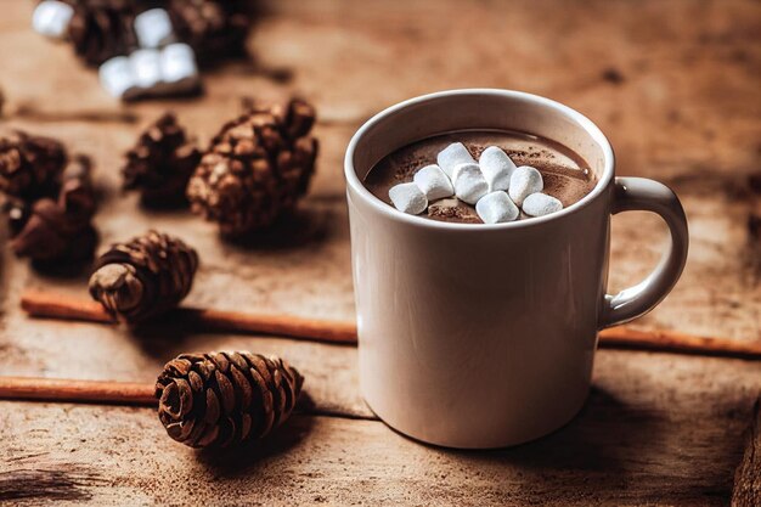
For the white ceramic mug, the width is 94 mm.
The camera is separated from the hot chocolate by 473 mm.
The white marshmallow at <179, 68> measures 16 mm across.
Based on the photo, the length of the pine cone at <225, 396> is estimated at 45 mm.
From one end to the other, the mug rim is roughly 82 mm.
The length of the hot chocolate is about 72 mm.
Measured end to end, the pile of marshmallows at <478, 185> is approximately 53 mm.
